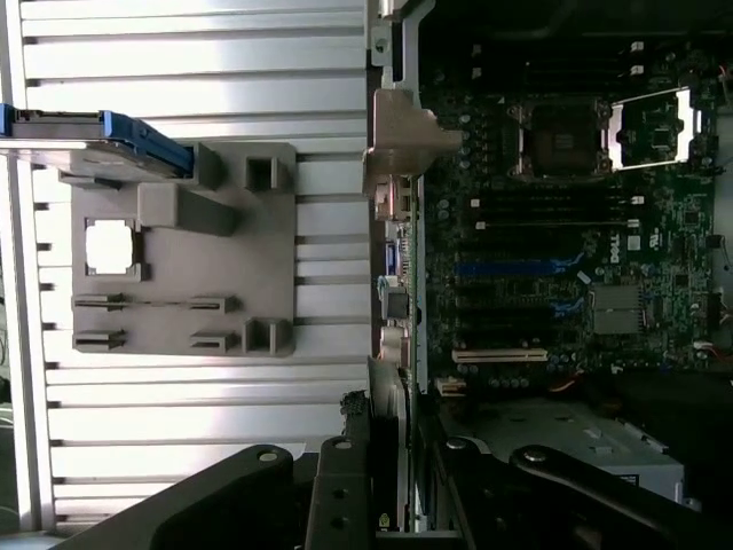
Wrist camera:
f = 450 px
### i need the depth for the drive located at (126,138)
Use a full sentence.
From the viewpoint of this photo, the drive located at (126,138) is 288 millimeters away.

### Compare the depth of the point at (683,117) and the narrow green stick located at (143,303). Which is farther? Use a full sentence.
Depth comparison of the point at (683,117) and the narrow green stick located at (143,303): the farther is the narrow green stick located at (143,303).

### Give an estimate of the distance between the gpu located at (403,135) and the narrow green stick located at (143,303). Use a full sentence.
The estimated distance from the narrow green stick located at (143,303) to the gpu located at (403,135) is 387 millimeters.

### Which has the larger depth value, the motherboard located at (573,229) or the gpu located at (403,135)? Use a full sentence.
Between the gpu located at (403,135) and the motherboard located at (573,229), the one that lies farther from the camera is the motherboard.

